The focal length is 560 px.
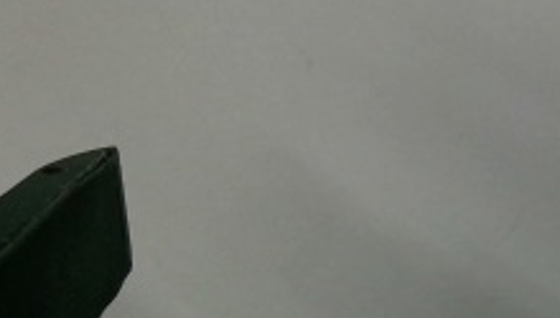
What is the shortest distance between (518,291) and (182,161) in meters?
0.098

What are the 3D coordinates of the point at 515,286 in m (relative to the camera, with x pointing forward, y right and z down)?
(0.133, 0.058, 0.032)

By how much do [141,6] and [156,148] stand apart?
0.202ft

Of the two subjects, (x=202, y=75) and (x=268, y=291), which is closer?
(x=268, y=291)

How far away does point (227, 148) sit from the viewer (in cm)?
16.5

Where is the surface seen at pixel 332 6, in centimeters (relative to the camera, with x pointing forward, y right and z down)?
(18.8, 1.8, -5.3)

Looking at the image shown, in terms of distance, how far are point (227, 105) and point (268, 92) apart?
0.52 inches

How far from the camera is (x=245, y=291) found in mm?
144

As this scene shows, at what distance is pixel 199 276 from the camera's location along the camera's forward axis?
0.148 meters

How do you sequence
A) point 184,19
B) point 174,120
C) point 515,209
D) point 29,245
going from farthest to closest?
point 184,19 > point 174,120 > point 515,209 > point 29,245

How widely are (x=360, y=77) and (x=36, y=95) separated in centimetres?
10.5

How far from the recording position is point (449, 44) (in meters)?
0.172

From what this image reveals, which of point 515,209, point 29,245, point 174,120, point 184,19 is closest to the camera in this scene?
point 29,245

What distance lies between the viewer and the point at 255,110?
17.1 centimetres

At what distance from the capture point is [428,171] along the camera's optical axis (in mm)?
151

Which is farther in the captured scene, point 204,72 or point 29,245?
point 204,72

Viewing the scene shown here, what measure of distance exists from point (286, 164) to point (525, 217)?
2.63 inches

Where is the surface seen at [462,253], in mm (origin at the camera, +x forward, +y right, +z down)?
(139, 47, 24)

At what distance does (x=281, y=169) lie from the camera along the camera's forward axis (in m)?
0.159

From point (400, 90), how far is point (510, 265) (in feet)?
0.199

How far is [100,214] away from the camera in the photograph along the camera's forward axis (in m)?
0.087

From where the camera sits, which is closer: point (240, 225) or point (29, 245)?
point (29, 245)

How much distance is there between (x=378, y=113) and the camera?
0.535ft
